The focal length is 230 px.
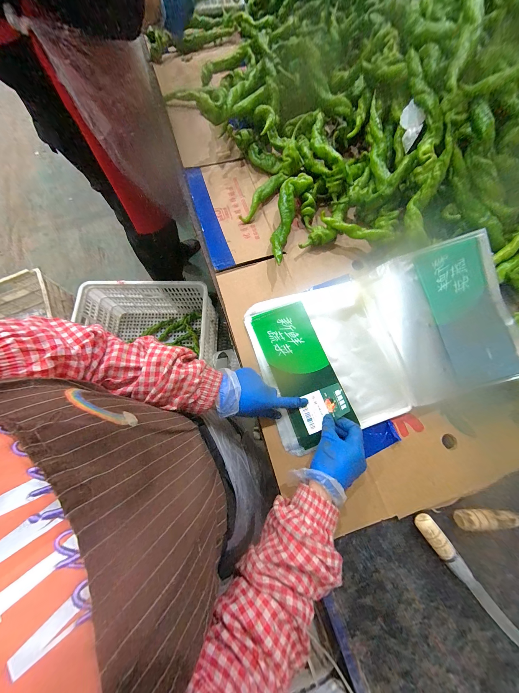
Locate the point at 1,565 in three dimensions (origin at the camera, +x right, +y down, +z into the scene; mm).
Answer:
(-127, 107, 113)

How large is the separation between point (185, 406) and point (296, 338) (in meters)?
0.219

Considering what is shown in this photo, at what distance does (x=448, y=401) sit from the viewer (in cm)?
36.4

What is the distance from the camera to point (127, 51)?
485 millimetres

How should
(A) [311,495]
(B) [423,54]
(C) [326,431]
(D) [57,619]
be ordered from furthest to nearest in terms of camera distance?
1. (B) [423,54]
2. (C) [326,431]
3. (A) [311,495]
4. (D) [57,619]

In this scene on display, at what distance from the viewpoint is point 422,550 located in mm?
325

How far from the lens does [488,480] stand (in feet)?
1.122

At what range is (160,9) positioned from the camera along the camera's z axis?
0.497 m

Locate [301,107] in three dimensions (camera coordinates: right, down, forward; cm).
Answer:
(8.8, -49.4, 47.8)

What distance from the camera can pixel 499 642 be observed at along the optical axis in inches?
11.47

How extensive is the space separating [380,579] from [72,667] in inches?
14.72

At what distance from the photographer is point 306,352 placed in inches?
16.16

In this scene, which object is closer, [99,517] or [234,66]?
[99,517]

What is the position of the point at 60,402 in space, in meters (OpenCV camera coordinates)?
(-0.146, 0.041, 0.169)

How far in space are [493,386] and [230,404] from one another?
0.405 metres

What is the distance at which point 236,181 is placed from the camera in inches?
20.99

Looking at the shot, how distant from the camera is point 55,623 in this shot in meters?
0.111

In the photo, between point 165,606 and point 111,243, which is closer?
point 165,606

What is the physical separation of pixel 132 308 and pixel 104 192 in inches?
26.62

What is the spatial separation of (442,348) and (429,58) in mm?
463

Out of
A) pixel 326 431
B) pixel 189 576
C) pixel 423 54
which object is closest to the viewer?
pixel 189 576

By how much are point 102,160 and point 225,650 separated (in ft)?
3.352

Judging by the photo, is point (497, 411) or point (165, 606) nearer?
point (165, 606)
